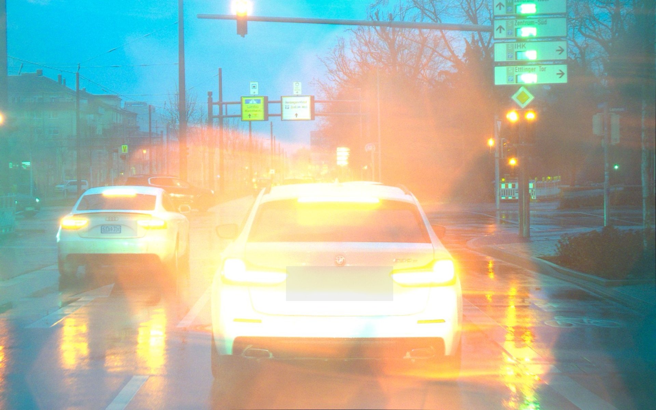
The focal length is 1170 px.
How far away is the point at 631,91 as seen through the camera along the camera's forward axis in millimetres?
28085

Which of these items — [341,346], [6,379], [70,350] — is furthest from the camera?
[70,350]

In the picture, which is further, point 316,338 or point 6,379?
point 6,379

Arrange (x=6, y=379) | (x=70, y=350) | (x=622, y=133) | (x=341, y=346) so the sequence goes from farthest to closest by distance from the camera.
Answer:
(x=622, y=133)
(x=70, y=350)
(x=6, y=379)
(x=341, y=346)

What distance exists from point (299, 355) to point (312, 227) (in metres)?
0.83

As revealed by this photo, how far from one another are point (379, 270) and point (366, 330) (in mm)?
396

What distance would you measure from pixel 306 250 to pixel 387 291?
59cm

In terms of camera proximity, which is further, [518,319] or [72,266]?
[72,266]

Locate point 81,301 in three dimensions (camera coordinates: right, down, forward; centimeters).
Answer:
(-361, 148, 1731)

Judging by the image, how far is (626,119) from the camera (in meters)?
32.8

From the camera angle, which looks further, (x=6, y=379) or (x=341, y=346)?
(x=6, y=379)

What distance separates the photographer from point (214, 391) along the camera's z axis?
24.6ft

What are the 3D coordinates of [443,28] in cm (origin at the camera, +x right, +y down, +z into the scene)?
(288, -420, 2870)

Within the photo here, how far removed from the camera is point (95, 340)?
1734 cm

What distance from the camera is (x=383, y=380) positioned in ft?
24.7

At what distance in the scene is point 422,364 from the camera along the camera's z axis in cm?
759

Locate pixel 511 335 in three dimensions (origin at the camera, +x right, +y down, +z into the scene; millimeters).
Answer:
(1194, 858, 7537)

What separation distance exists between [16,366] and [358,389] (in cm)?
342

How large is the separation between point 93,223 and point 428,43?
13534 mm

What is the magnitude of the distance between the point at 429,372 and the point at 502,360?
1.62ft

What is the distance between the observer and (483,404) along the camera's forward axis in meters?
7.51

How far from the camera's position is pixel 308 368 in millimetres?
7580

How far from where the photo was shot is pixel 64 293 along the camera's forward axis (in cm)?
1726
